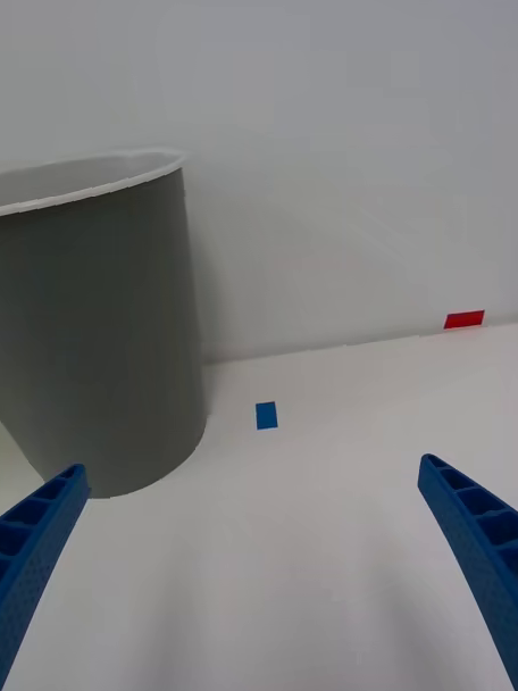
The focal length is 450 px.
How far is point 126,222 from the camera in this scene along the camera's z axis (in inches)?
9.89

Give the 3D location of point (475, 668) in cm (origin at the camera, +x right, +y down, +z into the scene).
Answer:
(11.0, 16.5, 22.7)

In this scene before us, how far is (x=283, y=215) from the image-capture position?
1.412 feet

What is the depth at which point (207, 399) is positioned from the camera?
0.449 m

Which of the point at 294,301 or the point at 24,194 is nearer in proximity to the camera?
the point at 24,194

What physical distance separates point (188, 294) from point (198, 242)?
0.125m

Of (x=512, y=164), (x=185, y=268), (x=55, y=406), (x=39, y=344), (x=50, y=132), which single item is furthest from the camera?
(x=512, y=164)

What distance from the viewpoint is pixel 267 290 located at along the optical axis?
0.473 metres

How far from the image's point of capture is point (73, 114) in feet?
1.204

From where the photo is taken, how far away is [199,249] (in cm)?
44.1

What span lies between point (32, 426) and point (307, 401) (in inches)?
9.38

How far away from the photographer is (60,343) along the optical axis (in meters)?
0.266

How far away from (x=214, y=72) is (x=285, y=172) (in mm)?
101

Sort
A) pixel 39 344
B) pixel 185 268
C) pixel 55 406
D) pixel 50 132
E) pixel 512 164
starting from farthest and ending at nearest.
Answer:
pixel 512 164, pixel 50 132, pixel 185 268, pixel 55 406, pixel 39 344

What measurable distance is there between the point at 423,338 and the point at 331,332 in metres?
0.105

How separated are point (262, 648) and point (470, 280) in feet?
1.350

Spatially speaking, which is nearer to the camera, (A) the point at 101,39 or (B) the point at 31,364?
(B) the point at 31,364

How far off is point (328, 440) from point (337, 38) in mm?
330

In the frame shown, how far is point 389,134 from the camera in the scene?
1.309ft

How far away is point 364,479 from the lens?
34.1 cm

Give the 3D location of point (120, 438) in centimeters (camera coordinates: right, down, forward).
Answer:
(-10.0, 6.7, 32.1)

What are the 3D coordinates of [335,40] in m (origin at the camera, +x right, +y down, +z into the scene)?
(0.062, -0.247, 0.356)

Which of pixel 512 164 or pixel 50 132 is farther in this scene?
pixel 512 164
